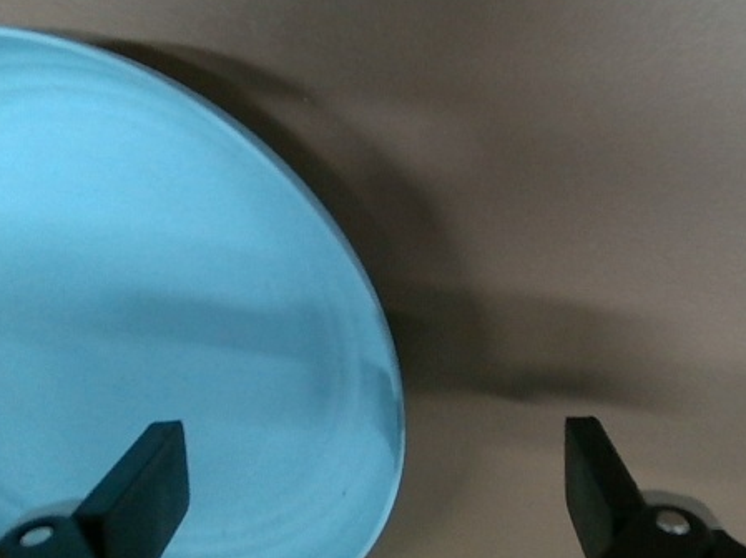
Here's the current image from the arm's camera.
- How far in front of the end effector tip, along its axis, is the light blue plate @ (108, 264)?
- 3.7 centimeters
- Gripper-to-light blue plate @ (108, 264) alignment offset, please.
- Left by 8.4 centimeters; up by 3.4 centimeters
